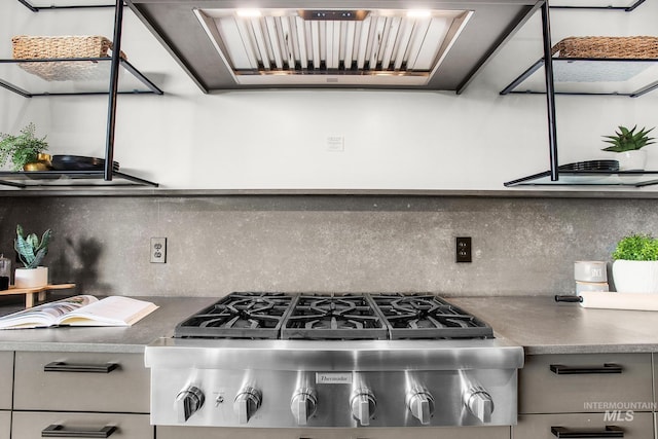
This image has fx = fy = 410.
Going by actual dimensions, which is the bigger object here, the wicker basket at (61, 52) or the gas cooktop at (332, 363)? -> the gas cooktop
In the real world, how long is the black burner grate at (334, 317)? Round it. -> 0.9 meters
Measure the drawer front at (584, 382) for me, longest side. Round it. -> 0.3 meters
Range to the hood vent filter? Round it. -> 1.3 meters
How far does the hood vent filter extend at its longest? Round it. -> 0.7 meters
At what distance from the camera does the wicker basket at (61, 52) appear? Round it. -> 1.4 meters
